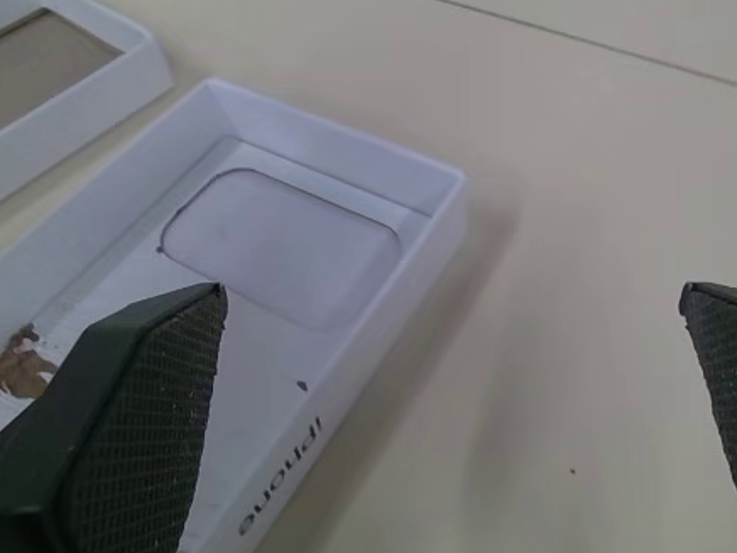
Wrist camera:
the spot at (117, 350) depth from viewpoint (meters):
0.073
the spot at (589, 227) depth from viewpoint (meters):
0.221
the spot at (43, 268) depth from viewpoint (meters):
0.226
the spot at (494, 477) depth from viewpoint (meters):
0.178
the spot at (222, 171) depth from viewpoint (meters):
0.261
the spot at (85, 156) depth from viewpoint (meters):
0.287
